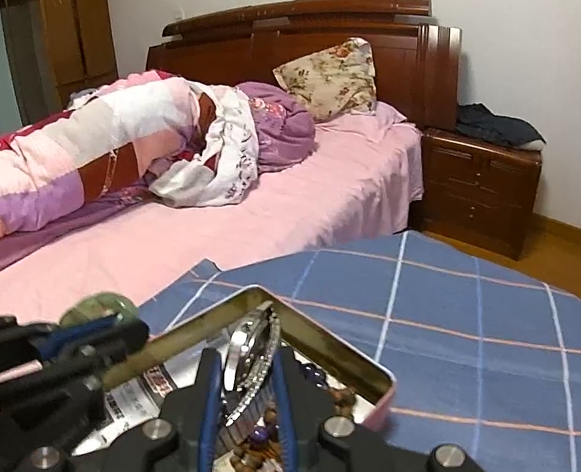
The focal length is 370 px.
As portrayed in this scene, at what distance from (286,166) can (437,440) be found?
3.217ft

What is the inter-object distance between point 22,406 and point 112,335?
7.1cm

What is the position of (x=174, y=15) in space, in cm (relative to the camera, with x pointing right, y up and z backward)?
(-77.4, 161.8, -222.5)

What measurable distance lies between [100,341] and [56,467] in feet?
0.354

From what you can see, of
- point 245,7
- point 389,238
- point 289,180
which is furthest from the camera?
point 245,7

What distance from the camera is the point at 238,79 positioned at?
194.5 cm

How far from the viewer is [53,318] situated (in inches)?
20.93

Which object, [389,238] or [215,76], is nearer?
[389,238]

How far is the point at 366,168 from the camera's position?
1118 mm

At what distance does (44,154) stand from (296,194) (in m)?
0.646

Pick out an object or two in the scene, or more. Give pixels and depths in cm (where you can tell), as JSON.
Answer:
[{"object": "bangle", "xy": [98, 306]}, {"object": "tin", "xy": [350, 353], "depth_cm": 24.6}, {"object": "watch", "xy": [245, 353], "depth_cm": 11.9}]

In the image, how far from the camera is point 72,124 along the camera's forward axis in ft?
2.514

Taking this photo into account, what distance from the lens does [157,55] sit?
2.255m

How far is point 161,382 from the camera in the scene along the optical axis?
0.842ft

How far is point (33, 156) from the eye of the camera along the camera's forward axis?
0.722m

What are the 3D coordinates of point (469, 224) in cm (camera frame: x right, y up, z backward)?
(79.2, 6.1, -148.8)

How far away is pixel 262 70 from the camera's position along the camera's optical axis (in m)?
1.848

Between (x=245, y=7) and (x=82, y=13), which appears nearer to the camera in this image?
(x=245, y=7)
